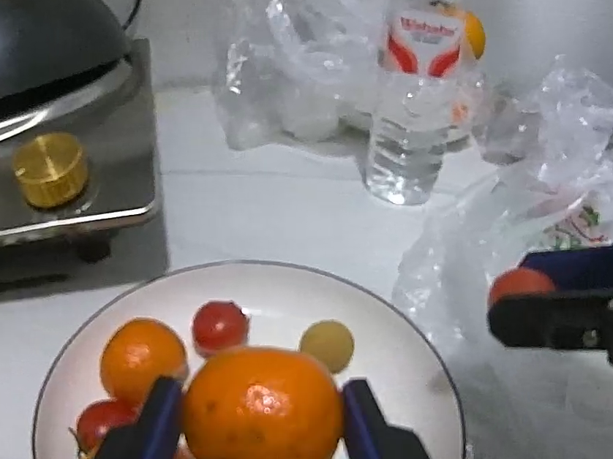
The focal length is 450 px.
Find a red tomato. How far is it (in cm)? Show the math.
Pixel: (218, 326)
Opposite edges: (192, 334), (246, 316)
Size in pixels = √((246 − 192)² + (334 − 316)²) = 57 px
True size ≈ 2.8 cm
Depth = focal length × true size ÷ size in pixels = 450 × 2.8 ÷ 57 = 22.1 cm
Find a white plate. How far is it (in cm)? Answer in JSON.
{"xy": [283, 300], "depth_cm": 23.4}
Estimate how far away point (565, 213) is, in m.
0.287
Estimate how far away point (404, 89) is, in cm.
29.2
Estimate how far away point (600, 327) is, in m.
0.098
